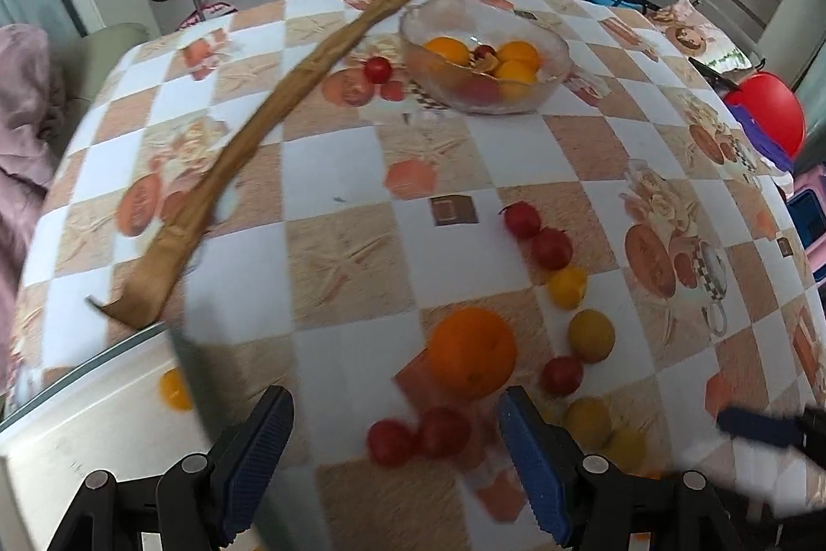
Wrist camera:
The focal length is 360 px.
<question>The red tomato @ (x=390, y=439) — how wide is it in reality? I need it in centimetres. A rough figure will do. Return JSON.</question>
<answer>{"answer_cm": 2}</answer>
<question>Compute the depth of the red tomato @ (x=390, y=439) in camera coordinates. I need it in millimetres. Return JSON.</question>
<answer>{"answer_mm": 142}</answer>
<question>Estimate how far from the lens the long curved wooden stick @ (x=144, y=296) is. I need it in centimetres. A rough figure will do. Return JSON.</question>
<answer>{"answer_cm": 17}</answer>
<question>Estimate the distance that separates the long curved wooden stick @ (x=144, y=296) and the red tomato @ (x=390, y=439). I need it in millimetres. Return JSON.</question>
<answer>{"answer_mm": 158}</answer>
